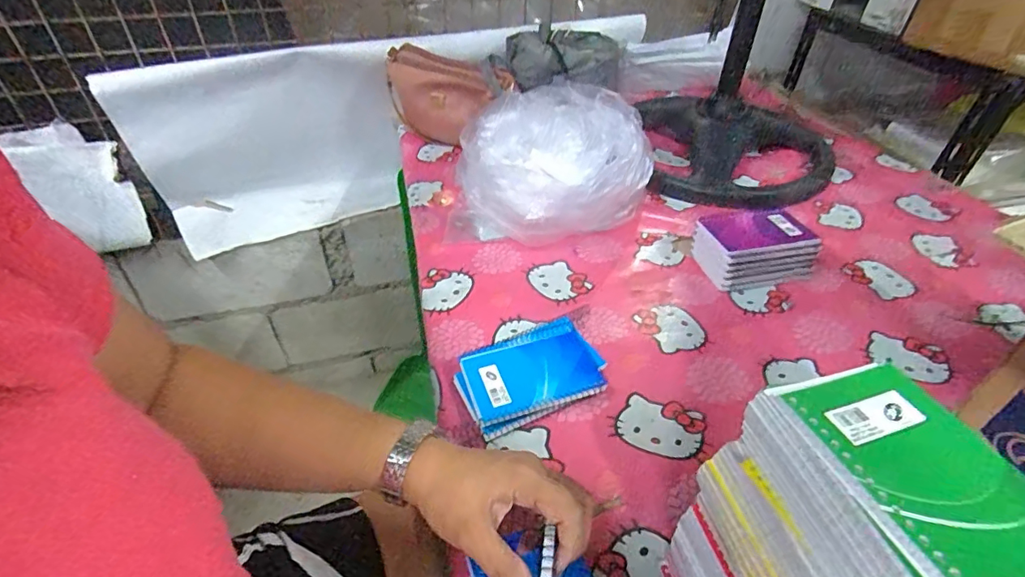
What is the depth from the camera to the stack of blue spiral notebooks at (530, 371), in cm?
54.3
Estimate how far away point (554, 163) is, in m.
0.699
